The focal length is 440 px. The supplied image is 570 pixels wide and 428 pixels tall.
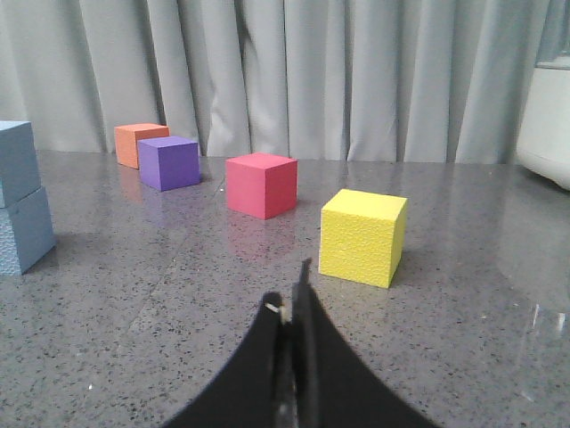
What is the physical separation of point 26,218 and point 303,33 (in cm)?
51.0

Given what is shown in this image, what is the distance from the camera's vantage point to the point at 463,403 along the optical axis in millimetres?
240

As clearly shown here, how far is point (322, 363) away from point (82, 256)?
0.373m

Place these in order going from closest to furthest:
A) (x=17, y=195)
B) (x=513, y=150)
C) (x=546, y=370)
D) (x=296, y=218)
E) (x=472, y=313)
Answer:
1. (x=546, y=370)
2. (x=472, y=313)
3. (x=17, y=195)
4. (x=296, y=218)
5. (x=513, y=150)

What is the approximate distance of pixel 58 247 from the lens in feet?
1.369

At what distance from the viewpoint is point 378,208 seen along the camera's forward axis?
0.359 meters

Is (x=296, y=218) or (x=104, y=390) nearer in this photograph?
(x=104, y=390)

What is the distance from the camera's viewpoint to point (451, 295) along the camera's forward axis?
0.347 metres

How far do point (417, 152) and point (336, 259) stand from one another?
0.472 metres

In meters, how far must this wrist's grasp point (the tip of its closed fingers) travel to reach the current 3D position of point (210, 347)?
0.181

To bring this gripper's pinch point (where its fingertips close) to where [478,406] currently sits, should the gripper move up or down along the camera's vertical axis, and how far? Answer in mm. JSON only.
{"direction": "down", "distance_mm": 77}

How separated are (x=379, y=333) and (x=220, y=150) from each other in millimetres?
550

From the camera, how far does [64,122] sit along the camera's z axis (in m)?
0.786

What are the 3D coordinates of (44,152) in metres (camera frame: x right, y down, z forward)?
(-0.425, -0.092, 0.792)

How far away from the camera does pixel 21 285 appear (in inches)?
13.77

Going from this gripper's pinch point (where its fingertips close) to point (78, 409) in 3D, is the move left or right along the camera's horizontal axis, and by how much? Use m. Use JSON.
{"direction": "left", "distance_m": 0.109}

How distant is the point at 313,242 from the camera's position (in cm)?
43.8

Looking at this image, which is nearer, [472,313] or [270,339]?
[270,339]

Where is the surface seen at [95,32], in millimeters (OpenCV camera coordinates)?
(-302, -276, 716)

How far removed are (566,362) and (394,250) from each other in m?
0.134

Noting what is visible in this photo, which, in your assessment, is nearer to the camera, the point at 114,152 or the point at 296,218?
the point at 296,218

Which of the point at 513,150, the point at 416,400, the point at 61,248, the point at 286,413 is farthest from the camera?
the point at 513,150

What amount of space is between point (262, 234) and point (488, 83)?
19.70 inches

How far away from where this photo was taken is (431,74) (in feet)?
2.372

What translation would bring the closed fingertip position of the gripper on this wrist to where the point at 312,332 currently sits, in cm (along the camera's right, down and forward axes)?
(0.3, -0.6, -2.7)

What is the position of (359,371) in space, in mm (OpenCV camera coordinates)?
(13, 29, 76)

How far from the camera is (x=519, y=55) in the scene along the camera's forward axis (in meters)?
0.717
